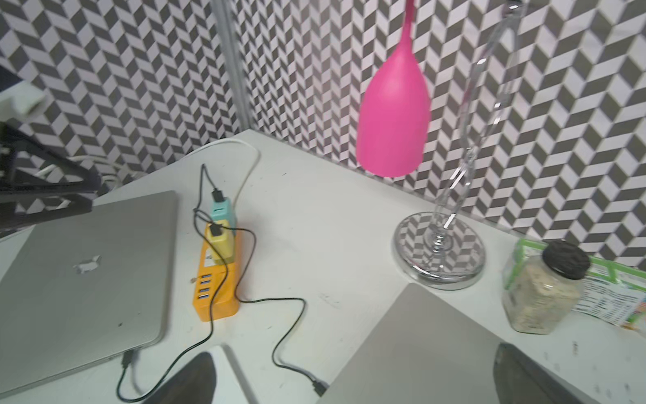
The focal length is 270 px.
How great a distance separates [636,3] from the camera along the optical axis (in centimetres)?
30.0

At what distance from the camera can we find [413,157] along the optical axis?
11.91 inches

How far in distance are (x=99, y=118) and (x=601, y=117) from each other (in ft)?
2.80

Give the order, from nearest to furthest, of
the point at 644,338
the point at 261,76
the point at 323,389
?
the point at 323,389, the point at 644,338, the point at 261,76

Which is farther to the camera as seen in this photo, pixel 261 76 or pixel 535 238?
pixel 261 76

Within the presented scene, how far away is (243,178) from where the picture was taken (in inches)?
24.23

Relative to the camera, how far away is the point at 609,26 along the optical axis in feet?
1.05

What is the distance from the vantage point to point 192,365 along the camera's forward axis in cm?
8.8

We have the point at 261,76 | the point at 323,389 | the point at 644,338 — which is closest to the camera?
the point at 323,389

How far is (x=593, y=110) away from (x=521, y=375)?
1.498 ft

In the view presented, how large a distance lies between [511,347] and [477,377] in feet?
0.04

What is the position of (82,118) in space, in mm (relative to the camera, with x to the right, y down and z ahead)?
(-469, -152, 543)

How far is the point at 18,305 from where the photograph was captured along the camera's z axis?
0.37 metres

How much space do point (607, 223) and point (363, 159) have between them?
0.41 meters

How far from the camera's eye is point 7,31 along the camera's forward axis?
44.2 centimetres

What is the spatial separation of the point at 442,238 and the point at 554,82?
0.25 meters

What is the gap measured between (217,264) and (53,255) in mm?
280

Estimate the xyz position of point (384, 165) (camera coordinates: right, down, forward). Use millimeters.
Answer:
(69, -37, 304)

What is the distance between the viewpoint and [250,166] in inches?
25.61

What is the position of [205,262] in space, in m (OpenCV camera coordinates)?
(-0.168, 0.082, 0.396)

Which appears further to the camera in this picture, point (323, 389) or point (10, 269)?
point (10, 269)

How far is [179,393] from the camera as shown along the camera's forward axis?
0.266ft

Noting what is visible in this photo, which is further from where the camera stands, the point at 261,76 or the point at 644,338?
the point at 261,76
